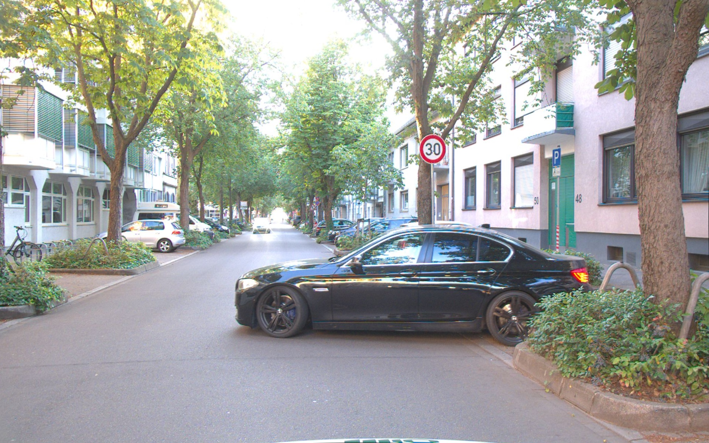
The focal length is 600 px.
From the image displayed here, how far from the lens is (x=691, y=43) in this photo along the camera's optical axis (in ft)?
15.9

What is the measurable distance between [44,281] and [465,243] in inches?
321

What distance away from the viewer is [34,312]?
985 cm

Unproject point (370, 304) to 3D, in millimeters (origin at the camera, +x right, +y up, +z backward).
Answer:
(125, -1055, -7644)

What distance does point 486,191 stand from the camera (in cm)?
2697

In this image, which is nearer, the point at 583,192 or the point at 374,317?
the point at 374,317

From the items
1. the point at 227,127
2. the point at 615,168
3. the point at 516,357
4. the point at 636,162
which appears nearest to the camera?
the point at 516,357

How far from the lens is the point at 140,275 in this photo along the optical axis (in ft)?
56.3

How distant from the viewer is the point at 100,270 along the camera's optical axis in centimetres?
1660

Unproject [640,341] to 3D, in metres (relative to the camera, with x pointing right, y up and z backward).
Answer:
(2.29, -0.96, -4.88)

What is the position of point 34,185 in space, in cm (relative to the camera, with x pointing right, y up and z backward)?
(-1443, 138, -2636)

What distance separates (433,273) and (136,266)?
12.3 meters

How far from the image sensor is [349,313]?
7616 mm

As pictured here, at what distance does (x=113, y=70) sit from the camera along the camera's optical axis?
52.5ft

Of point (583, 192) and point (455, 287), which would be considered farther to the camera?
point (583, 192)

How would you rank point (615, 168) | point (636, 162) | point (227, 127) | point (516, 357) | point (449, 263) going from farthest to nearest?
point (227, 127) > point (615, 168) > point (636, 162) > point (449, 263) > point (516, 357)

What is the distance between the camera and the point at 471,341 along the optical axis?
774 centimetres

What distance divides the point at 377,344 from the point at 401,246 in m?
1.26

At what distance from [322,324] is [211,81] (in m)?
14.8

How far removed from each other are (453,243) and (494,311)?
948 millimetres

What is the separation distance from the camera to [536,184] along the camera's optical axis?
21.5 m

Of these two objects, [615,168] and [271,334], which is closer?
[271,334]

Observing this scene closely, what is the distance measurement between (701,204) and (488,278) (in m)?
8.19
